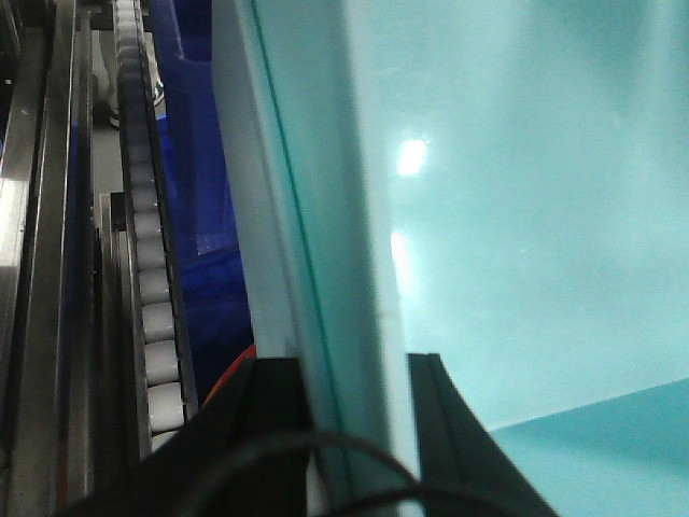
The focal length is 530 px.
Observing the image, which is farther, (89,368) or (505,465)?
(89,368)

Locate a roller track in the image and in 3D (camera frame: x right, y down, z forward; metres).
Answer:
(150,269), at (-0.152, 0.030, 0.449)

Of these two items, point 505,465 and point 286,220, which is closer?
point 505,465

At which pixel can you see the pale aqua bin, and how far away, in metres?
(518,214), 0.205 metres

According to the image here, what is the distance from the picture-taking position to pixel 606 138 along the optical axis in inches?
8.44

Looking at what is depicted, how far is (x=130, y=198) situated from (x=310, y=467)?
0.455 meters

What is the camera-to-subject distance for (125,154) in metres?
0.527

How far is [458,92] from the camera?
0.191 meters

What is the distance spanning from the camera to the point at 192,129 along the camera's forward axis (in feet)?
1.455

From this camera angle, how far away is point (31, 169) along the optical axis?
1.496 ft

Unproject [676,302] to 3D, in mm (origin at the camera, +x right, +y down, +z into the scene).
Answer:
(148, 29, 229)

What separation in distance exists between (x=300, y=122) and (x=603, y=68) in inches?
6.50

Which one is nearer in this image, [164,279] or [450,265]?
[450,265]

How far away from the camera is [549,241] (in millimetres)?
210

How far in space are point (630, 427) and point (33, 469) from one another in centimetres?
31.2

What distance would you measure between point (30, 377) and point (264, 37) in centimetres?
32.8

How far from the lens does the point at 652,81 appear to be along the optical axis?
0.215m

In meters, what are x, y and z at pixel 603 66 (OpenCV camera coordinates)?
(0.106, -0.065, 0.208)

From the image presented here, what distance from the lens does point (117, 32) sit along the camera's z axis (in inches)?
27.81
